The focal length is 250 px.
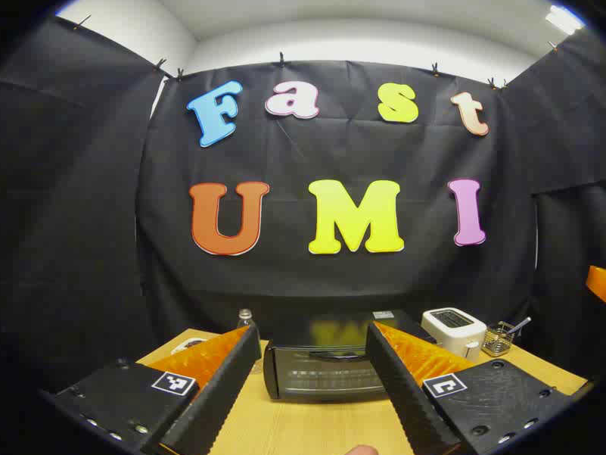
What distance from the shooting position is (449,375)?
0.060 m

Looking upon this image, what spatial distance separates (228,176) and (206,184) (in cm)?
9.3

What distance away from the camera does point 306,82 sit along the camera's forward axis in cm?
89.2

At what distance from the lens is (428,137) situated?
0.807m

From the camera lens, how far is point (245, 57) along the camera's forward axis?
0.962m

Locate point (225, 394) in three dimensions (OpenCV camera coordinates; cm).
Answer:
(-3.5, 8.2, 7.7)

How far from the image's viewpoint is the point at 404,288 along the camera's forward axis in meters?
0.748

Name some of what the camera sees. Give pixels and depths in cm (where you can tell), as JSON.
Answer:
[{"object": "pale wood-grain worktop", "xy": [307, 429]}, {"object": "closed electric oven", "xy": [321, 368], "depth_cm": 36.7}]

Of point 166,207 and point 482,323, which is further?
point 166,207

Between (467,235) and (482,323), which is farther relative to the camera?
(467,235)

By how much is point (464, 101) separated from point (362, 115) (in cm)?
53.3

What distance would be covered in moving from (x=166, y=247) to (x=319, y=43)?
1345mm

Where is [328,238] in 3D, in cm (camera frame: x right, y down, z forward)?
(8.6, 4.1, 81.0)

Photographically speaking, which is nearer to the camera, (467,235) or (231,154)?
(467,235)

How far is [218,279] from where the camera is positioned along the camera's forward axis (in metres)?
0.800

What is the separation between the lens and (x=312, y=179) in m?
0.856

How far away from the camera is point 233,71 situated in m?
0.903

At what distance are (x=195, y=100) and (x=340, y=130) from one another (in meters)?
0.676
